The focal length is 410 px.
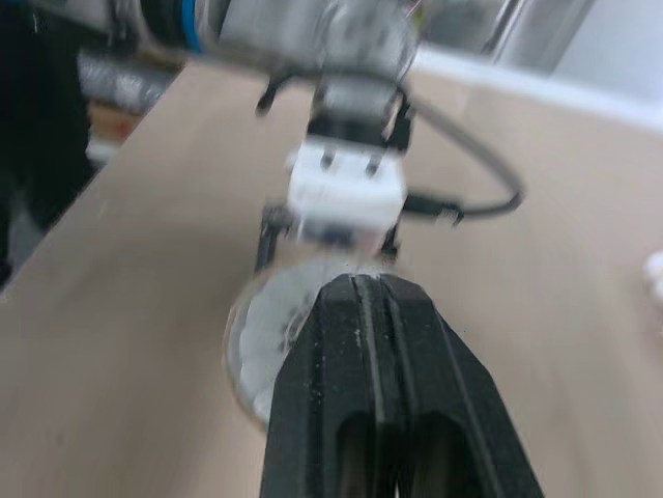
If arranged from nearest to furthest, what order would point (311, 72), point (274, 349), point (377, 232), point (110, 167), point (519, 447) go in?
1. point (519, 447)
2. point (274, 349)
3. point (377, 232)
4. point (311, 72)
5. point (110, 167)

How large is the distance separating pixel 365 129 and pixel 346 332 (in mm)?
182

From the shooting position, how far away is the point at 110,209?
12.60 inches

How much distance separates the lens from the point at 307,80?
0.238m

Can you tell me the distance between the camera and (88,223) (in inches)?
12.08

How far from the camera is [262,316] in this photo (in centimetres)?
13.5

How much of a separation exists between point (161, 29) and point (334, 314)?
26.1 cm

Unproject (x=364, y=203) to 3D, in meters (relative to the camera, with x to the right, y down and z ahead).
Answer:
(0.013, -0.020, 0.173)

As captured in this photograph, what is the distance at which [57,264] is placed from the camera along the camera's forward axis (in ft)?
0.915

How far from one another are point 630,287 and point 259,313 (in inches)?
14.93

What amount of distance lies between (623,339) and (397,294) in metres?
0.344

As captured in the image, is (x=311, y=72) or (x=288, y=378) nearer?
(x=288, y=378)

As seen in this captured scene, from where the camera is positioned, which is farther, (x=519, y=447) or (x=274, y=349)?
(x=274, y=349)

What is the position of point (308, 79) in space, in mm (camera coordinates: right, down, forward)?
(-14, -99, 237)

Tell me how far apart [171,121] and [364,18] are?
0.853 feet

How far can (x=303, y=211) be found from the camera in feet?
0.578

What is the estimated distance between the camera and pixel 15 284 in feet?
0.864

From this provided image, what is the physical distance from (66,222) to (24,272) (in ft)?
0.162

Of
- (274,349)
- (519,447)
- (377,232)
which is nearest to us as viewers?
(519,447)

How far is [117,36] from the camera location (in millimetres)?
272

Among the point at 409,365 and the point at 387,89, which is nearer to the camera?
the point at 409,365

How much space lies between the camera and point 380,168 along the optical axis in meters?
0.186

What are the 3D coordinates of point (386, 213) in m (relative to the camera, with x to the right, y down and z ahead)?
(0.023, -0.016, 0.176)
